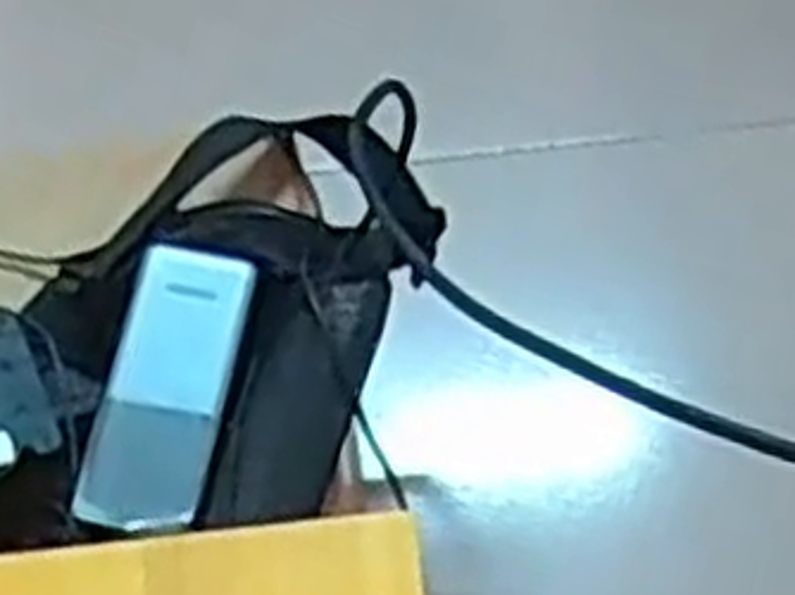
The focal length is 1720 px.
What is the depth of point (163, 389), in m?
0.72
